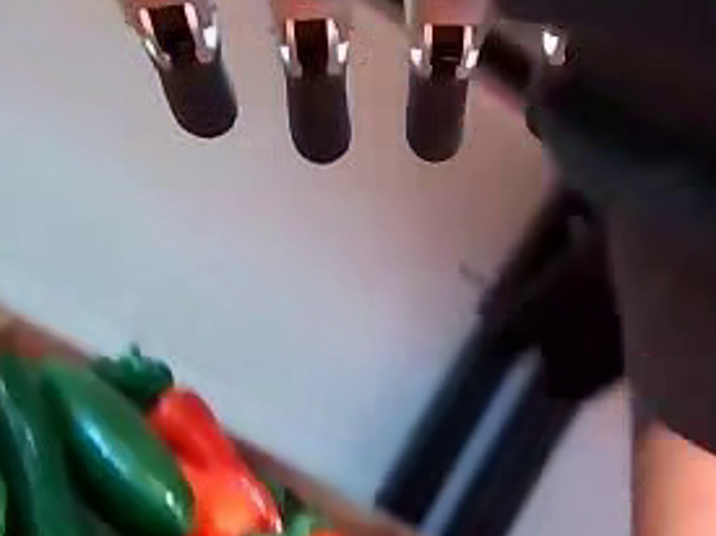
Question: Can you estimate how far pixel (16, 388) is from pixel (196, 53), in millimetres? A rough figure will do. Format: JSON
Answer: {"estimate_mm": 328}

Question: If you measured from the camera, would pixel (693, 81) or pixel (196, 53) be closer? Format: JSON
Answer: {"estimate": "pixel (693, 81)"}

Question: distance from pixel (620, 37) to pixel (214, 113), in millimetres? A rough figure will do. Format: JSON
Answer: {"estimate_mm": 132}

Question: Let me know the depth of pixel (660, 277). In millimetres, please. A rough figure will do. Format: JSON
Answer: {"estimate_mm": 80}

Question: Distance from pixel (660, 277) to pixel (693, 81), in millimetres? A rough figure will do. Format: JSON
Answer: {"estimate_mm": 24}

